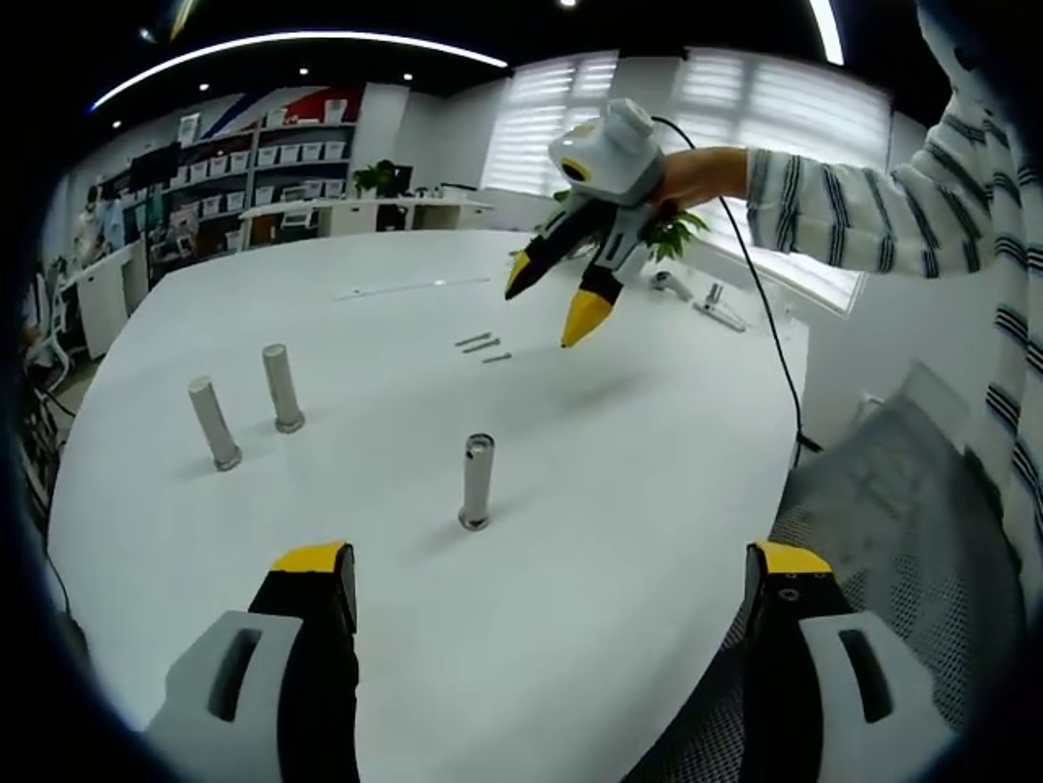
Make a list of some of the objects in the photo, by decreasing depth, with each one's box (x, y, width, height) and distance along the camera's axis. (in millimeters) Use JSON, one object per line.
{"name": "white storage bin", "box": [301, 142, 23, 19], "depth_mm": 2926}
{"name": "white desk", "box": [240, 197, 255, 53], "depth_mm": 2139}
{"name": "silver metal cylinder", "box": [262, 344, 43, 90], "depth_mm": 208}
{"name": "silver metal cylinder", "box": [458, 434, 36, 98], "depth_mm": 186}

